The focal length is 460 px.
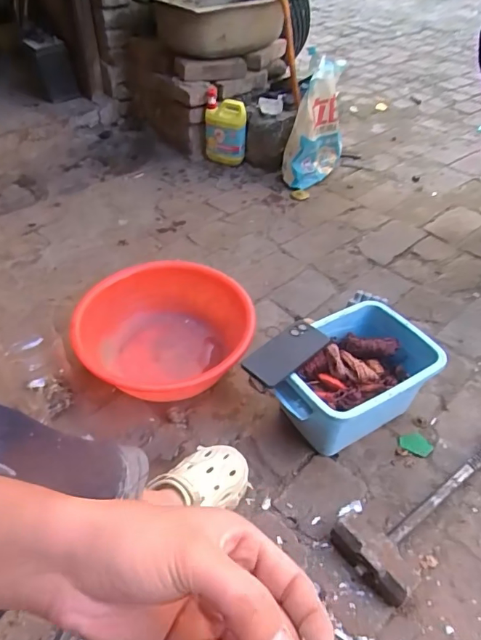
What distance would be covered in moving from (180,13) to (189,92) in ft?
0.746

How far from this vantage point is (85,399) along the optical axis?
908mm

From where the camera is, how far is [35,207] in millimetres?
1453

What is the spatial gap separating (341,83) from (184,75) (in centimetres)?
100.0

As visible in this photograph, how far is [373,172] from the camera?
156.7 centimetres

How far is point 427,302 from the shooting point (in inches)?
43.56

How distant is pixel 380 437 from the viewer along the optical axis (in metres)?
0.849

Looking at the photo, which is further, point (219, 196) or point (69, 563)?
point (219, 196)

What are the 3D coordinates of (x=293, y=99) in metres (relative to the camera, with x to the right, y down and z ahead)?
(0.171, -0.727, 1.521)

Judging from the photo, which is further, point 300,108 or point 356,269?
point 300,108

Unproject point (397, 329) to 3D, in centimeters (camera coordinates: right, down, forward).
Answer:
(28.2, 1.8, 84.8)

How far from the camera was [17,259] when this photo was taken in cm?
127.6

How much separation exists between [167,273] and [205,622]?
866 millimetres

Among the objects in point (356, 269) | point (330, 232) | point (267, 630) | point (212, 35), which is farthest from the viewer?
point (212, 35)

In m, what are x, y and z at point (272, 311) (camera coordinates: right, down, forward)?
(0.075, -0.020, 1.088)

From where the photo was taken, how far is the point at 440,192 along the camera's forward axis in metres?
1.461

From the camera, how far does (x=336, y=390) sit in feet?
2.642

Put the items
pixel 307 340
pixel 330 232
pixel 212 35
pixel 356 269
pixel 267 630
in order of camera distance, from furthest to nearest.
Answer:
1. pixel 212 35
2. pixel 330 232
3. pixel 356 269
4. pixel 307 340
5. pixel 267 630

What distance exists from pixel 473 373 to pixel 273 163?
0.948 metres

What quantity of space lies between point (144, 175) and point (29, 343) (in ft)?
3.073

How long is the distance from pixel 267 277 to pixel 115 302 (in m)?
0.392

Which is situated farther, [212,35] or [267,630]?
[212,35]

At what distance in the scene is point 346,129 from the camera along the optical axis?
6.016ft
